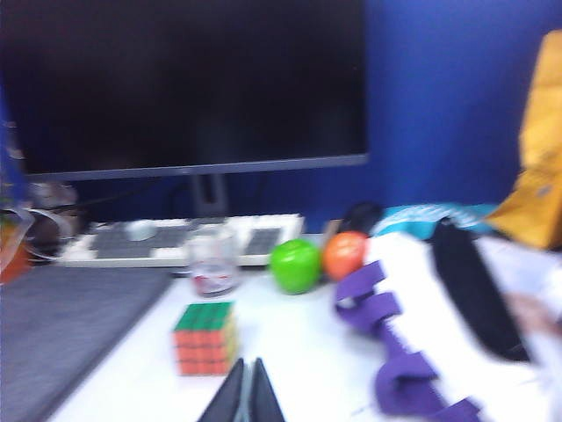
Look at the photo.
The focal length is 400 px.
[request] Find the depth of the spot at pixel 202,20. No need to be exact. Reply in plain English.
[reply] 0.60 metres, roughly.
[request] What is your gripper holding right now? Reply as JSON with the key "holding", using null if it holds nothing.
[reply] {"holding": null}
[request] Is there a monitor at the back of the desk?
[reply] Yes, there is.
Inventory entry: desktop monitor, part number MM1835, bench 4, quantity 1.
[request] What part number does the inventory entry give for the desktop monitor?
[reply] MM1835
[request] The cube near 205,338 and the spot at pixel 140,68: which is further from the camera? Reply in plain English.
[reply] The spot at pixel 140,68, by depth.
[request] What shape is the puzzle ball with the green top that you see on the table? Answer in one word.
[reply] Cube
